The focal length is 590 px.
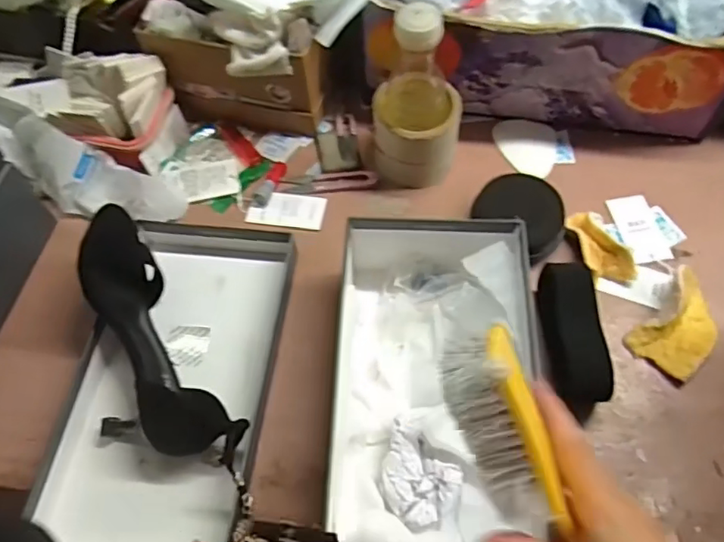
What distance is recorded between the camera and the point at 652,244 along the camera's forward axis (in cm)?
58.3

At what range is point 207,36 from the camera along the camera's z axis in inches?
25.03

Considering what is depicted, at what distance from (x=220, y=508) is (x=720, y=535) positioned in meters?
0.40

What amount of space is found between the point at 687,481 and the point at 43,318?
61.5 centimetres

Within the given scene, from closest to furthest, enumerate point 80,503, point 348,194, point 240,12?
1. point 80,503
2. point 240,12
3. point 348,194

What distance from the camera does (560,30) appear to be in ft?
1.79

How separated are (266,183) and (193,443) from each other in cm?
28.3

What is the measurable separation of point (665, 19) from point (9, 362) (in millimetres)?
731

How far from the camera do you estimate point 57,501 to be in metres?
0.47

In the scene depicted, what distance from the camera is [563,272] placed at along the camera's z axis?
0.51 metres

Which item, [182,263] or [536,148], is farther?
[536,148]

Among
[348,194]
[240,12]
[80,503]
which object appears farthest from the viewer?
[348,194]

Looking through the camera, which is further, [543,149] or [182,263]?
[543,149]

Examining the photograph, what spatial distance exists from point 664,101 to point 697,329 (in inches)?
9.41

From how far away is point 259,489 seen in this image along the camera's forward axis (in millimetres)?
489

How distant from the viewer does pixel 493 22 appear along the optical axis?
56.0 cm

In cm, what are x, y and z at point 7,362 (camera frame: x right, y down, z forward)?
(-34.0, 8.9, 57.1)

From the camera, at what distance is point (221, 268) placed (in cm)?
58.4

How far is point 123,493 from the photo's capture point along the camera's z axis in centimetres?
47.9

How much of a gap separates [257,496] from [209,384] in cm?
11.4

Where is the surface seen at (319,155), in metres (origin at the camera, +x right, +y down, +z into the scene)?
(-0.047, -0.128, 0.656)

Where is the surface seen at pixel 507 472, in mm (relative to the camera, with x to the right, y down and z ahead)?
(70, 97, 279)

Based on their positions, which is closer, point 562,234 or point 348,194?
point 562,234
